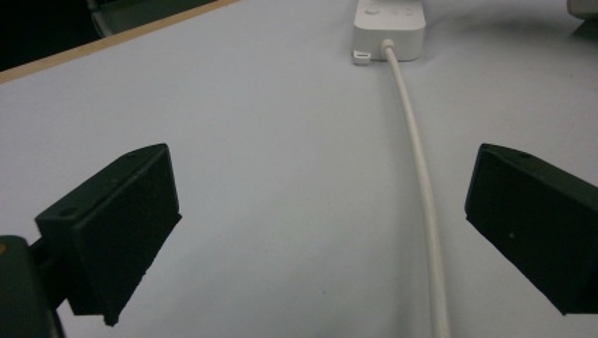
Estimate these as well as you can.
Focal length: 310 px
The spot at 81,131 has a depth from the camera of 26.4 centimetres.
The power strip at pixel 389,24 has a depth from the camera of 29.4 centimetres.
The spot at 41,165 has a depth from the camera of 23.6 centimetres.
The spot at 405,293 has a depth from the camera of 14.8 centimetres.
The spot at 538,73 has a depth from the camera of 27.3 centimetres.
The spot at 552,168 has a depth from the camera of 7.4 centimetres.
